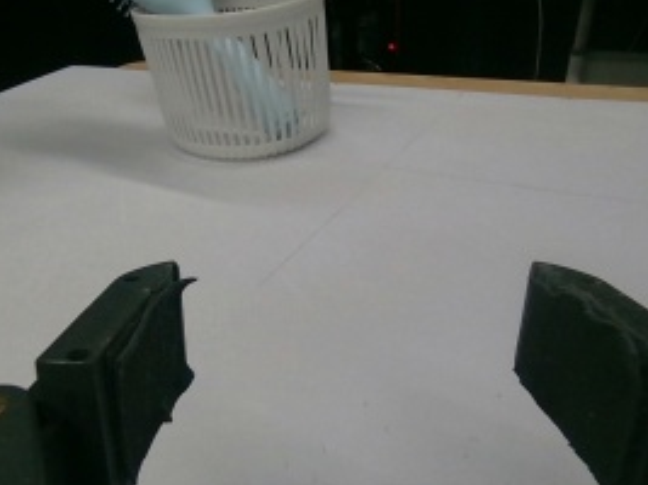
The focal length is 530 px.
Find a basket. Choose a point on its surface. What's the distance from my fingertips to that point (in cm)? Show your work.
Where the fingertips would meet: pixel (351, 314), depth ~ 11.2 cm
Basket: pixel (236, 59), depth ~ 31.4 cm
Forward = object depth - fingertip depth = 31.4 - 11.2 = 20.2 cm
Right of the fingertips ~ -5.2 cm
Down from the fingertips ~ -14.0 cm
Total distance = sqrt(forward**2 + right**2 + down**2) = sqrt(20.2**2 + (-5.2)**2 + (-14.0)**2) = 25.1 cm
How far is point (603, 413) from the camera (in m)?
0.080
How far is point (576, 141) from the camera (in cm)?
32.9
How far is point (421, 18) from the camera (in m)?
1.645
